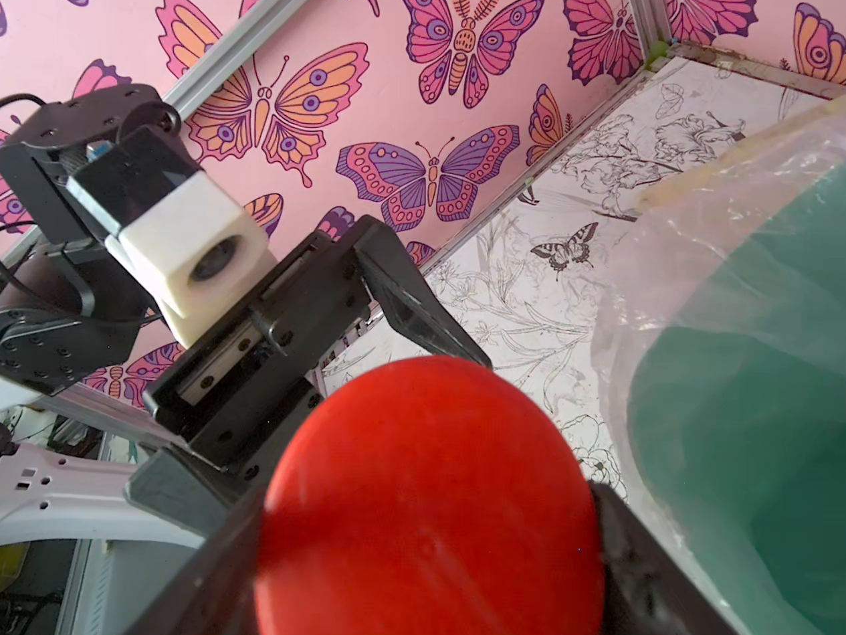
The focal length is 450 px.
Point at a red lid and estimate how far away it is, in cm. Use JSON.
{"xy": [431, 533], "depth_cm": 8.0}
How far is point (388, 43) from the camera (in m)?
0.597
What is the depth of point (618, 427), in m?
0.194
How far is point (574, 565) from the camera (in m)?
0.080
